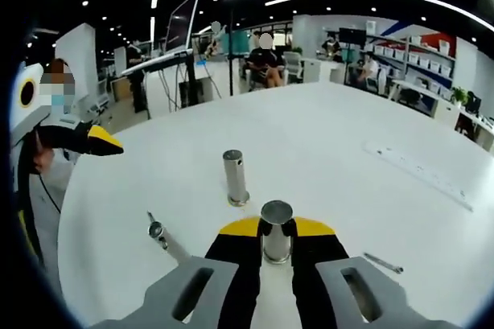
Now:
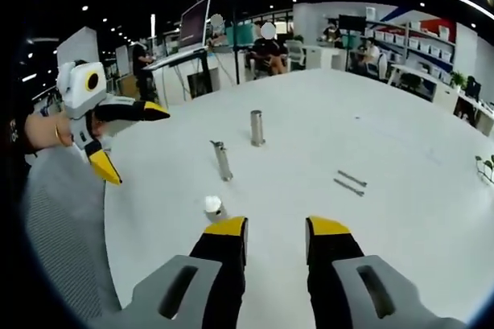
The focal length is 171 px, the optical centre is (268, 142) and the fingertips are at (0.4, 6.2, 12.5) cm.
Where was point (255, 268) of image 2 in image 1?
out of view
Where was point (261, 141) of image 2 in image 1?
[243, 199]
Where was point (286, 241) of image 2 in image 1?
out of view
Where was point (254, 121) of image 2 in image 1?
[231, 169]
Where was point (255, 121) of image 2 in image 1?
[233, 170]
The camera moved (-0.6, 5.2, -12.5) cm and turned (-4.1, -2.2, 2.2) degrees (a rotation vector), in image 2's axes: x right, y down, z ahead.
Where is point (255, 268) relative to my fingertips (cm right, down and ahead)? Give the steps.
Same point in image 1: out of view, so can't triangulate
Estimated depth ≈ 14.0 cm
Right of the camera ≈ -1.3 cm
Down from the camera ≈ 12.9 cm
From the fingertips = (right, down, depth) - fingertips = (-1.3, 12.9, 14.0) - (0.4, 6.2, 12.5) = (-1.7, 6.7, 1.5) cm
Between the fingers? no
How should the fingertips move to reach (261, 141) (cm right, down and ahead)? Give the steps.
Same point in image 1: (243, 199)
Lens distortion: small
Corrected for the turn = (243, 199) rotated by (4.1, 2.2, -2.2) degrees = (252, 186)
Parallax in y = 186 - 141 = 45 px
Pixels from centre = 186 - 142 = 44 px
Depth = (focal length * move down - pixels from centre * move ahead) / parallax = (171 * 5.2 - 44 * (-12.5)) / 45 = (889.2 - (-550)) / 45 = 1439.2 / 45 = 32.0 cm
Right of the camera = (x - centre x) * depth / focal length = (261 - 268) * 32.0 / 171 = -1.3 cm
Down from the camera = (y - centre y) * depth / focal length = (141 - 142) * 32.0 / 171 = -0.2 cm
From the fingertips = (right, down, depth) - fingertips = (-1.3, -0.2, 32.0) - (0.4, 6.2, 12.5) = (-1.7, -6.4, 19.5) cm
Between the fingers? no
